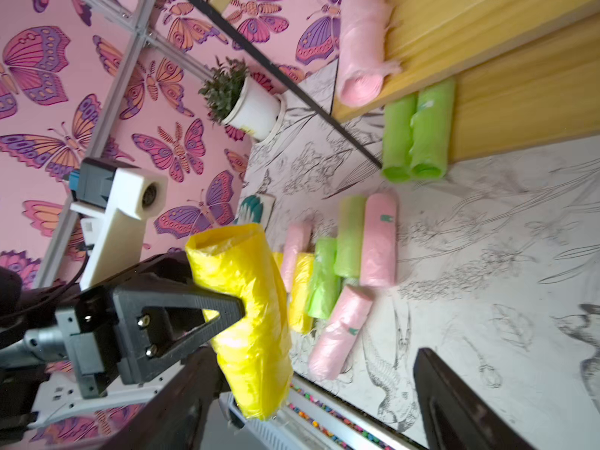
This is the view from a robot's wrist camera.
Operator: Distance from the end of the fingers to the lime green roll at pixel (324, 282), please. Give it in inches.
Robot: The lime green roll at pixel (324, 282) is 14 inches away.
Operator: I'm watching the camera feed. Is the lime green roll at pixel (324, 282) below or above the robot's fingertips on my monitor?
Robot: The lime green roll at pixel (324, 282) appears above the robot's fingertips in the frame.
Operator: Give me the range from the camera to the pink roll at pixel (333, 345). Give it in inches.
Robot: Roughly 15 inches from the viewpoint.
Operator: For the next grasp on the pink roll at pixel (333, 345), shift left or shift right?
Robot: That's right.
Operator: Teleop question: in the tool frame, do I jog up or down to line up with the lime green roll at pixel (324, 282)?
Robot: To aim directly at the lime green roll at pixel (324, 282), the end effector must shift, in its own frame, down.
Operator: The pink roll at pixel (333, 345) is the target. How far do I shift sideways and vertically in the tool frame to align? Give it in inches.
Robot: The sideways and vertical offset from the gripper's axis to the pink roll at pixel (333, 345) is 1 inch right and 10 inches down.
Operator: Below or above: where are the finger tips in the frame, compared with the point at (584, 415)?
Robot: The finger tips appear above the point at (584, 415) in the frame.
